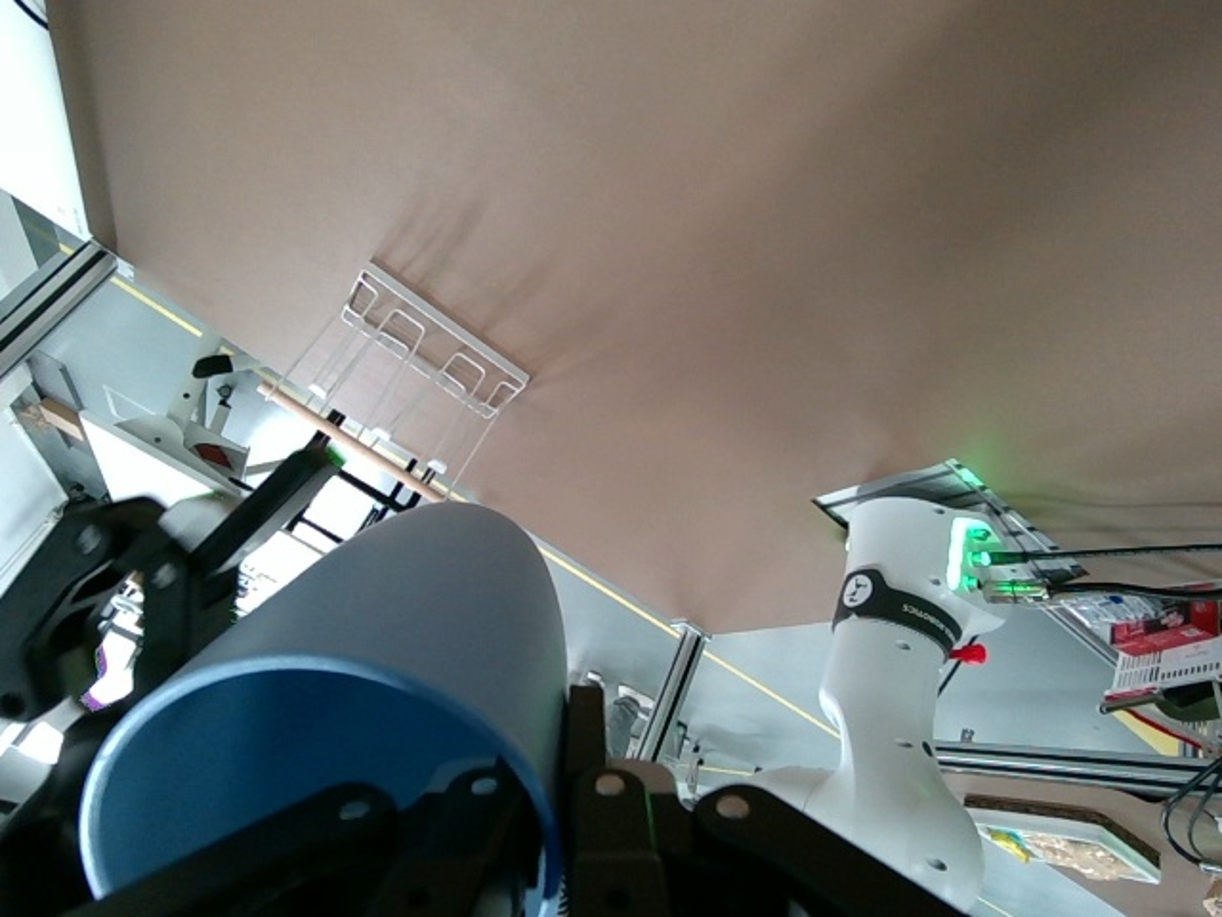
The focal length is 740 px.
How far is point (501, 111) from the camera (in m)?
0.59
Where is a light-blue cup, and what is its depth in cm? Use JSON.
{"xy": [401, 667], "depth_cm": 11.4}
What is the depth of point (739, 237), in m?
0.60
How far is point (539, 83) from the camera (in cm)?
55.6
